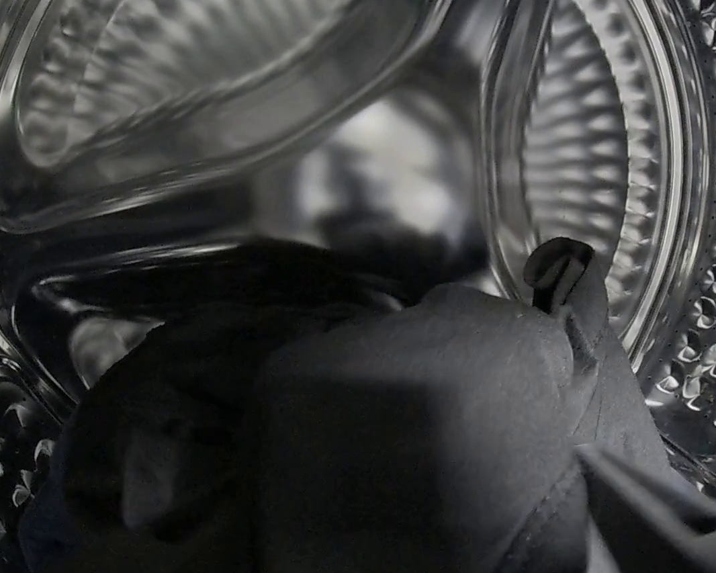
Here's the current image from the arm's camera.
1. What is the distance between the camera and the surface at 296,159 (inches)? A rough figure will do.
6
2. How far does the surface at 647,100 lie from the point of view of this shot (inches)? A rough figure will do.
7
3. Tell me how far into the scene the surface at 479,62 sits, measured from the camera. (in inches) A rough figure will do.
5
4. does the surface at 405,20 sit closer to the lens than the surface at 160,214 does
yes
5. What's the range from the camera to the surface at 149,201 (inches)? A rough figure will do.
6
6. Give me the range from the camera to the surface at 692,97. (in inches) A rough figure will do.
6
